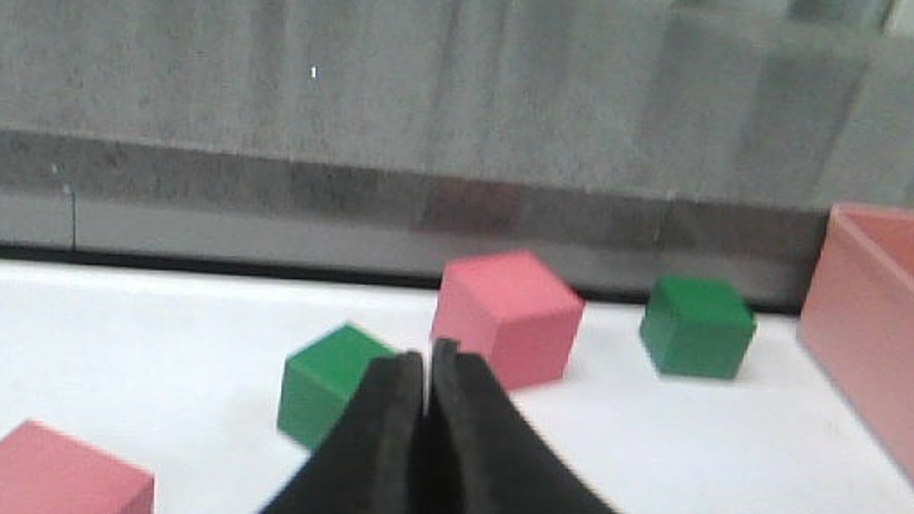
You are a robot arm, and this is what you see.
**Assess: is the green cube near [696, 330] narrow enough for a finger spread of 10 centimetres? Answer yes or no.**
Yes

**Toward which side of the image, left or right, must the green cube near [696, 330] move to be horizontally centred?**
left

